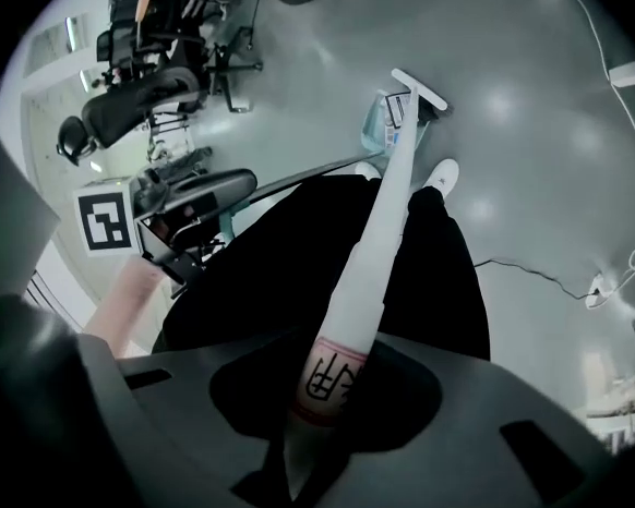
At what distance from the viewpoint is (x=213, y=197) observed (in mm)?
152

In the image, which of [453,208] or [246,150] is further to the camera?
[246,150]

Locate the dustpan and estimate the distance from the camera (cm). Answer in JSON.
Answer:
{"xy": [378, 130], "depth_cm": 57.9}

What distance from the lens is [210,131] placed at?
4.666 feet

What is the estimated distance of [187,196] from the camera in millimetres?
136

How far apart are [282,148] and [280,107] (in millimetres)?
268

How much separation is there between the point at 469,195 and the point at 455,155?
0.579 feet

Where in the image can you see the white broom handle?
(366, 265)

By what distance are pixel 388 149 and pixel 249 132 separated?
1113 millimetres

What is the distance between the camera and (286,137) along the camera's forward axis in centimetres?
90.5

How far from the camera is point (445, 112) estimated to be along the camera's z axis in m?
0.387

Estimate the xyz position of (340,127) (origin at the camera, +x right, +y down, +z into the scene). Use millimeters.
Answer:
(109, -625, 676)

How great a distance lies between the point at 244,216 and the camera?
1.883m

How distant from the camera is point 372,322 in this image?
0.275 ft

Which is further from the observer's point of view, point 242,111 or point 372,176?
point 242,111

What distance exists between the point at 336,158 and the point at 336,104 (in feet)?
0.913

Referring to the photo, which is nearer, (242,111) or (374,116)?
(374,116)

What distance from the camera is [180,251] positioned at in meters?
0.161

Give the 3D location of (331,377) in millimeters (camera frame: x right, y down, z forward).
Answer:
(6, 64, 74)
